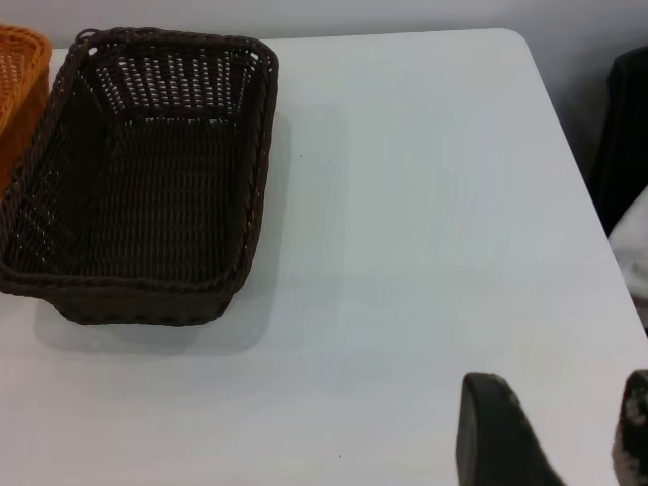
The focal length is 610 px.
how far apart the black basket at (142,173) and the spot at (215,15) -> Straight-line distance, the black basket at (142,173) to the spot at (215,15): 24.6 centimeters.
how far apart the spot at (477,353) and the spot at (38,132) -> Straight-line distance, the spot at (477,353) to the spot at (38,132): 42.4 centimeters.
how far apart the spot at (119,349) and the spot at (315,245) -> Straight-line distance, the spot at (119,349) to the spot at (315,245): 19.5 centimeters.
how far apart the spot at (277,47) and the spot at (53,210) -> Straight-line distance, the spot at (277,47) to the spot at (53,210): 34.4 centimeters.
